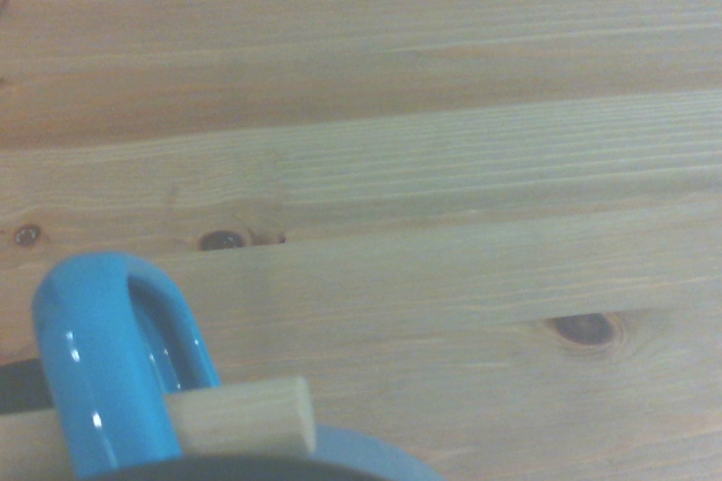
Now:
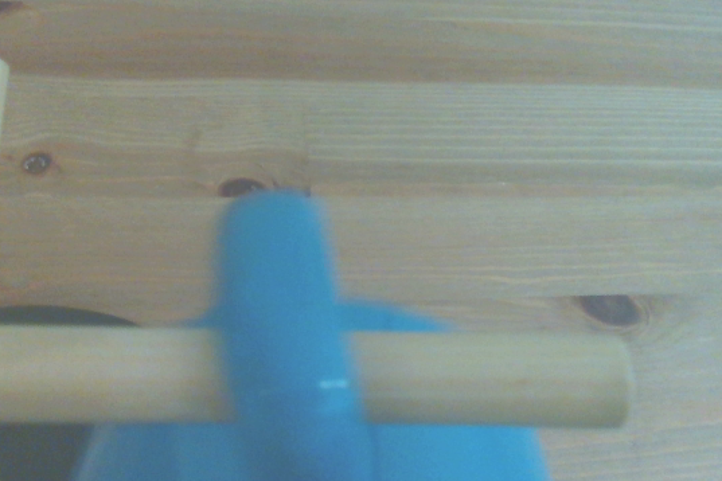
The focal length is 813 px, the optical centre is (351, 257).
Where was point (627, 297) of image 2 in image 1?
[600, 315]
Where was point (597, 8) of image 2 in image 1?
[565, 19]
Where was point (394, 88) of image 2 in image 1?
[363, 124]
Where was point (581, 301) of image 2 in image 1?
[554, 323]
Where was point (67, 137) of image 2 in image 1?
[53, 207]
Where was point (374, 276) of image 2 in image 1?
[349, 315]
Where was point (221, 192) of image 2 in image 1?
[199, 247]
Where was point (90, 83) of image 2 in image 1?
[72, 152]
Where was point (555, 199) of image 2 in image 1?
[526, 222]
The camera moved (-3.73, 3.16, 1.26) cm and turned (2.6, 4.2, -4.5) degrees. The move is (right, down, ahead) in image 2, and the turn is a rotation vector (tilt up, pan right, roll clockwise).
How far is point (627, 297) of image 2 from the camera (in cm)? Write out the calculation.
Match in image 1: (600, 315)
Lens distortion: small
Corrected for the turn = (600, 315) rotated by (-2.6, -4.2, 4.5) degrees = (531, 368)
Shift in x = 531 − 627 = -96 px
Pixels from centre = 531 − 351 = 180 px
Depth = (focal length × move right − pixels from centre × move ahead) / shift = (813 × (-3.73) − 180 × 1.26) / (-96) = (-3032.49 − 226.8) / (-96) = -3259.29 / (-96) = 34.0 cm
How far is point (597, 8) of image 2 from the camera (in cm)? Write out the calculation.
Match in image 1: (565, 19)
Lens distortion: small
Corrected for the turn = (565, 19) rotated by (-2.6, -4.2, 4.5) degrees = (516, 77)
Shift in x = 516 − 597 = -81 px
Pixels from centre = 516 − 351 = 165 px
Depth = (focal length × move right − pixels from centre × move ahead) / shift = (813 × (-3.73) − 165 × 1.26) / (-81) = (-3032.49 − 207.9) / (-81) = -3240.39 / (-81) = 40.0 cm
